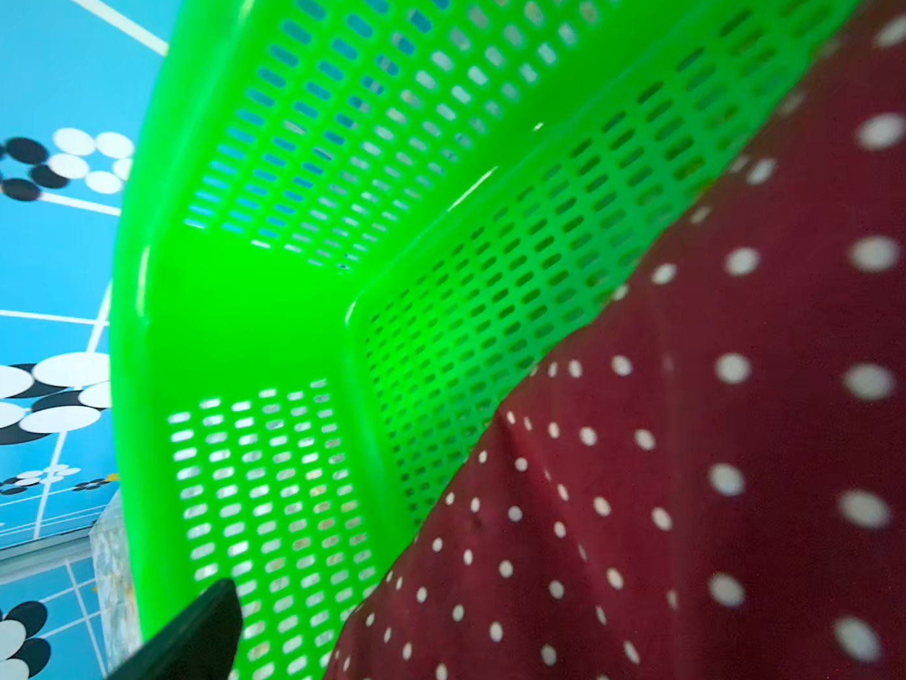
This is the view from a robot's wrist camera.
**Question:** If the end effector should aim straight at the bright green perforated plastic basket at pixel (425,156), what in-plane move is needed?
**Answer:** 0.6 centimeters left, 7.7 centimeters up.

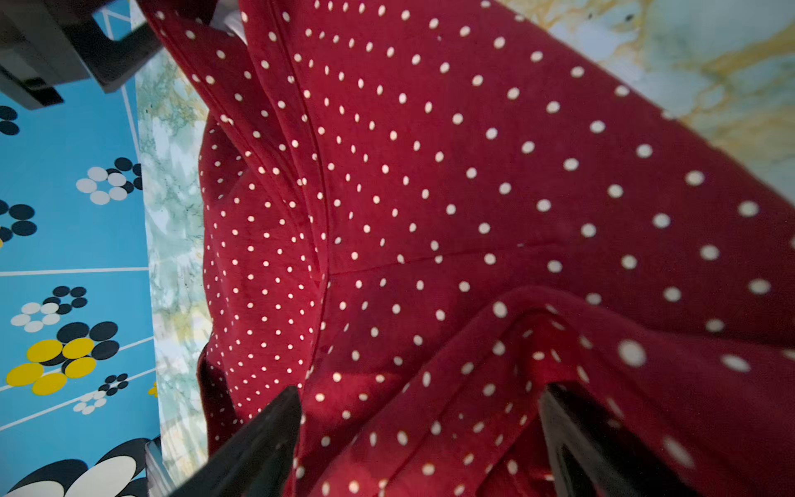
**Question:** If the end effector should aim straight at the dotted fabric at pixel (473,233), what in-plane move is needed?
**Answer:** 2.4 centimeters right, 4.1 centimeters up.

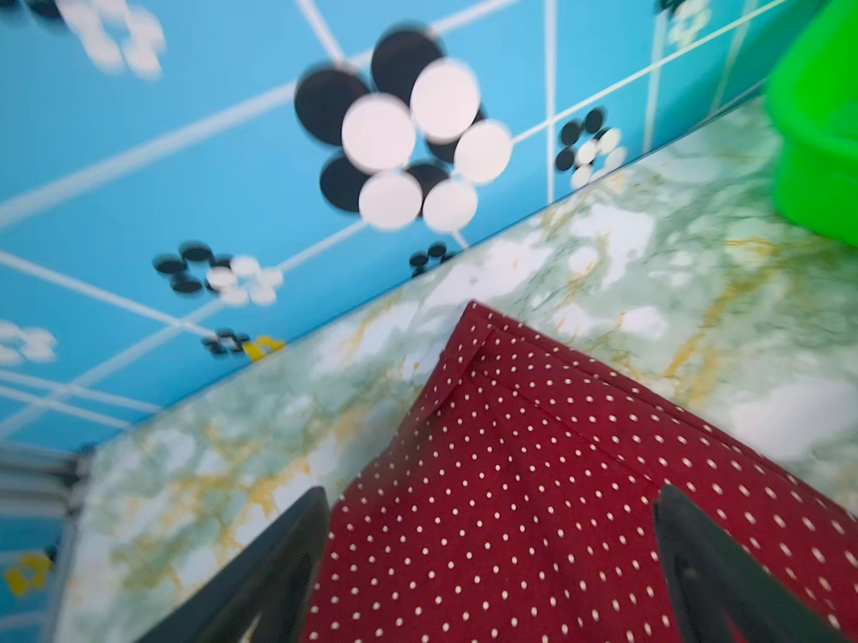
**Question:** If the end effector should aim straight at the dotted fabric at pixel (493,537), what in-plane move is needed?
**Answer:** 0.7 centimeters right, 14.7 centimeters down.

